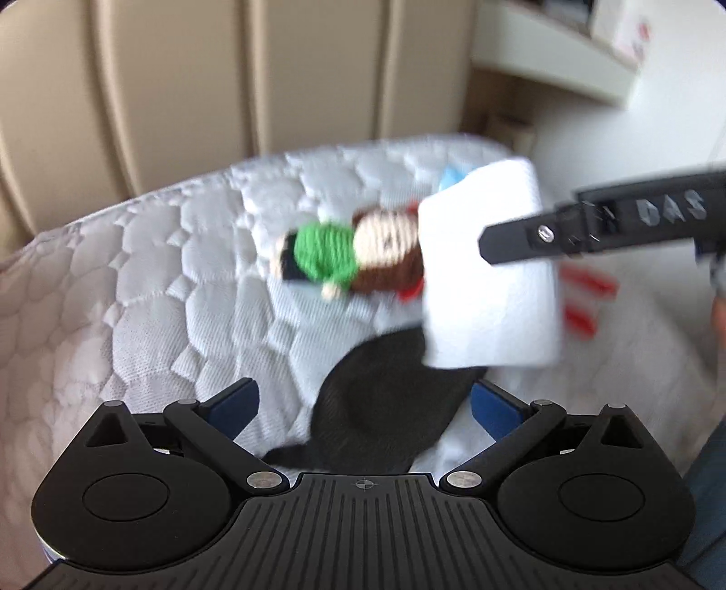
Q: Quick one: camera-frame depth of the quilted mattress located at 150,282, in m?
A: Roughly 0.250 m
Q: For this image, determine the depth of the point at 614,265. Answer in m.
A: Roughly 0.328 m
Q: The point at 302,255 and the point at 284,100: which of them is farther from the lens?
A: The point at 284,100
